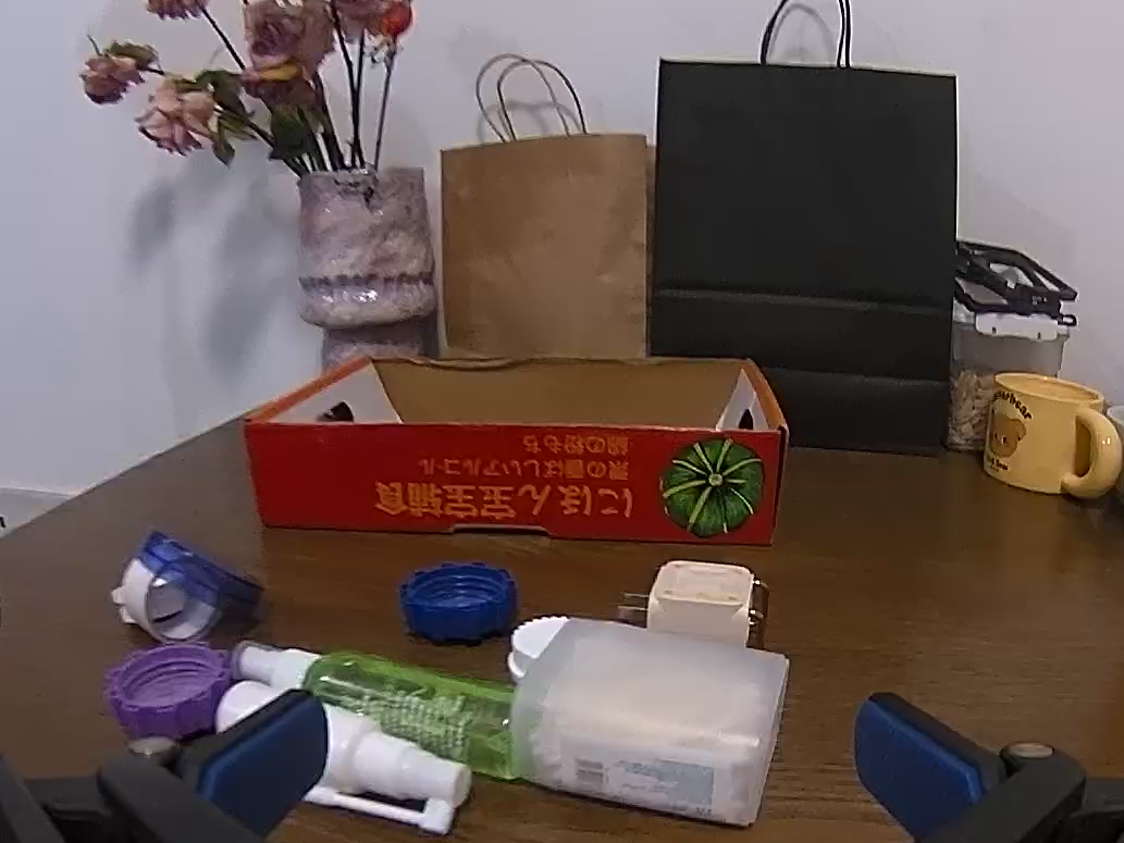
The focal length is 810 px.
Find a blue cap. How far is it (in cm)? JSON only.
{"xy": [461, 603], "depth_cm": 35.4}
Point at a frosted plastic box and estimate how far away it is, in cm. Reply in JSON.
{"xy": [655, 720], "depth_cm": 24.8}
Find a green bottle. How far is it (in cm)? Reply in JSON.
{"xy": [449, 716], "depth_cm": 26.8}
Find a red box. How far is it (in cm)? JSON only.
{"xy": [619, 450], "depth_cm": 45.2}
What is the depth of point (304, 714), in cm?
11.8
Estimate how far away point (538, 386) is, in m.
0.674
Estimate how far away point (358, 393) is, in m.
0.634
